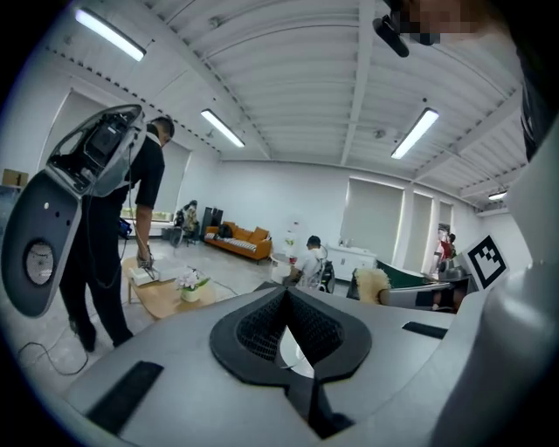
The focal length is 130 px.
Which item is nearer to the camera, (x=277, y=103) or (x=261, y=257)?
(x=277, y=103)

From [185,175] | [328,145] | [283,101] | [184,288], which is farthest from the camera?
[185,175]

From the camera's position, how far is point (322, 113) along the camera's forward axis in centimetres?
173.3

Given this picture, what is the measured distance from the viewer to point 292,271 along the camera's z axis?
1571mm

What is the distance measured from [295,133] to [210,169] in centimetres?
292.6

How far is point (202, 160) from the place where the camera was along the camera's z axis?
3.407 metres

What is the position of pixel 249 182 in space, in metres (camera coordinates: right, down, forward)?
(-0.994, -1.124, 3.677)

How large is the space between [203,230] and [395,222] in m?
5.139

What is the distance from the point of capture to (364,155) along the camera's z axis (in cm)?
253.4

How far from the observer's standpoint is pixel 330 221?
309.7 cm

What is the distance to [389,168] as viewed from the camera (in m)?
2.560

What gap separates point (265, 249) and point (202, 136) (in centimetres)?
348.9

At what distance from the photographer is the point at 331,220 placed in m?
3.092

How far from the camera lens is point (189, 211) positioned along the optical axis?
2704 mm

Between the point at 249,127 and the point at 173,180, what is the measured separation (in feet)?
7.949

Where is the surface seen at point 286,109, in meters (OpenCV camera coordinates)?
(0.034, -1.866, 1.821)

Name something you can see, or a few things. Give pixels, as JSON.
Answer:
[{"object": "lid", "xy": [295, 347]}]

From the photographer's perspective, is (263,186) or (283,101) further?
(263,186)
